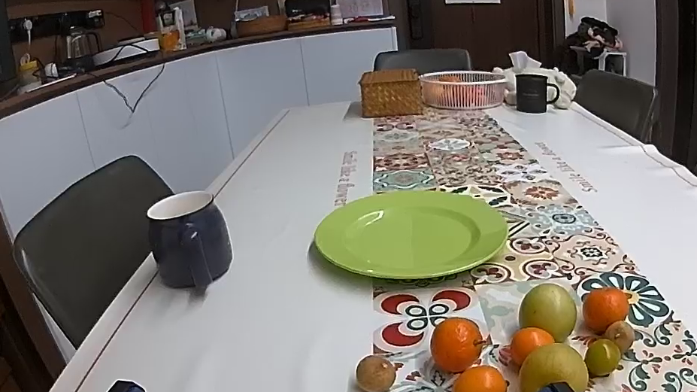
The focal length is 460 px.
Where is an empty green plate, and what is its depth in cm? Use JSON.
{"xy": [410, 233], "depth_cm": 53.8}
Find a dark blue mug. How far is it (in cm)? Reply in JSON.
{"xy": [189, 239], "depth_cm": 44.5}
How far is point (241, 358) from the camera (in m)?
0.381
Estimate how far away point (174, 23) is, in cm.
176.6
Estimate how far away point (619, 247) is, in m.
0.464
